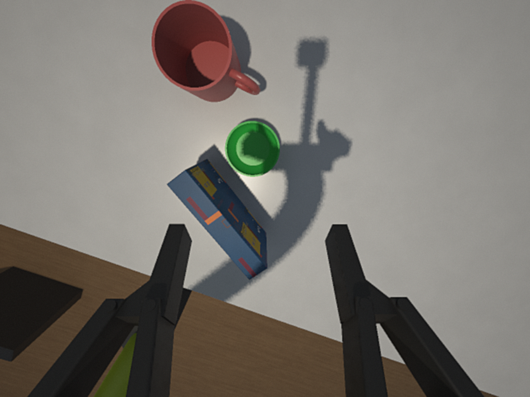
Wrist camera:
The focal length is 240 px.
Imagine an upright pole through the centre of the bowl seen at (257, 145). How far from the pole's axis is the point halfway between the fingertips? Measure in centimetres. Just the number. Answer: 2.8
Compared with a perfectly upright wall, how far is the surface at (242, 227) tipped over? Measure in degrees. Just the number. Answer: 0
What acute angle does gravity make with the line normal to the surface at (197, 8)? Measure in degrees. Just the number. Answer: 89
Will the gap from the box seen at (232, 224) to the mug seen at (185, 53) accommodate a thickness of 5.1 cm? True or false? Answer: True.
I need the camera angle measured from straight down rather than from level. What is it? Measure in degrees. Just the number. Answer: 16
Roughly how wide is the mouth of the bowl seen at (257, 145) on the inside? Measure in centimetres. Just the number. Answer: 7.7
